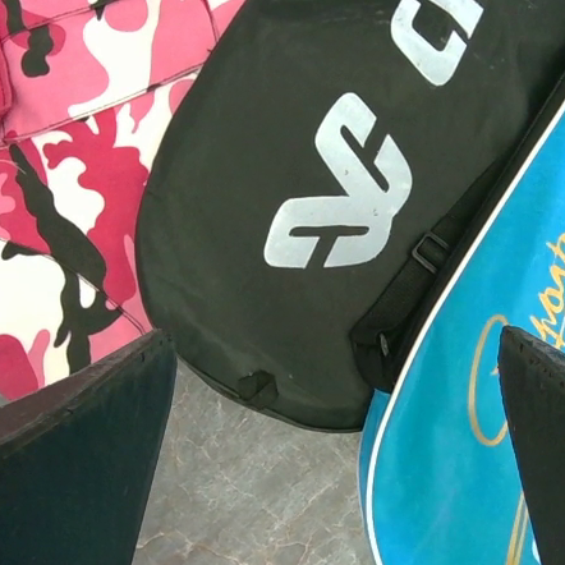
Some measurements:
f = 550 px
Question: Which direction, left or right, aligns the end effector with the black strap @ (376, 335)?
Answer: Easy: right.

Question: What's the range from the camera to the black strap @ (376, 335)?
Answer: Depth: 32.2 centimetres.

